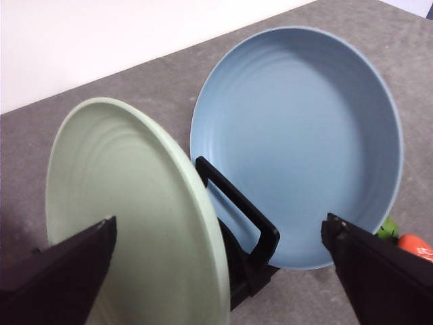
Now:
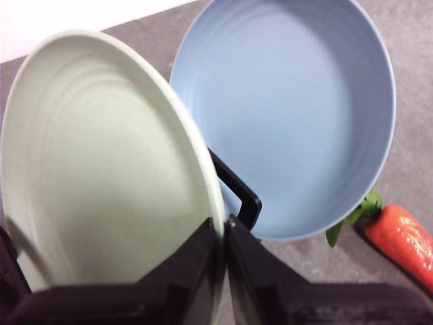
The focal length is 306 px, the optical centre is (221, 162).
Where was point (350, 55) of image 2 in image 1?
[357, 97]
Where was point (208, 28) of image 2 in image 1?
[228, 73]
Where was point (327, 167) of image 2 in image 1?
[341, 199]
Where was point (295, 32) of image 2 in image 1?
[307, 76]
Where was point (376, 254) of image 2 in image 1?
hidden
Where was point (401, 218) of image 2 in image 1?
[417, 248]
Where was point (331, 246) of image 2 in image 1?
hidden
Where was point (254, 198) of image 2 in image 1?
[272, 228]
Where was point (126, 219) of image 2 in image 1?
[157, 250]
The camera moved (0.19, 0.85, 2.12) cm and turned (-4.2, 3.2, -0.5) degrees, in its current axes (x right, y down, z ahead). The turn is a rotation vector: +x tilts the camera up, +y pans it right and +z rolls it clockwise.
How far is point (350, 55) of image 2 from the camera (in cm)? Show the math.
Match in image 1: (357, 97)
Lens distortion: small
Corrected for the turn = (357, 97) rotated by (4.2, -3.2, 0.5) degrees = (340, 76)
Parallax in y = 76 − 55 = 21 px
Pixels from centre = 76 − 162 = -86 px
Depth = (focal length × move down − pixels from centre × move ahead) ÷ parallax = (306 × 0.85 − (-86) × 2.12) ÷ 21 = (260.1 − (-182.32)) ÷ 21 = 442.42 ÷ 21 = 21.1 cm
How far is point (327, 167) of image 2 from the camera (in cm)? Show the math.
Match in image 1: (341, 199)
Lens distortion: small
Corrected for the turn = (341, 199) rotated by (4.2, -3.2, 0.5) degrees = (321, 177)
Parallax in y = 177 − 167 = 10 px
Pixels from centre = 177 − 162 = 15 px
Depth = (focal length × move down − pixels from centre × move ahead) ÷ parallax = (306 × 0.85 − 15 × 2.12) ÷ 10 = (260.1 − 31.8) ÷ 10 = 228.3 ÷ 10 = 22.8 cm
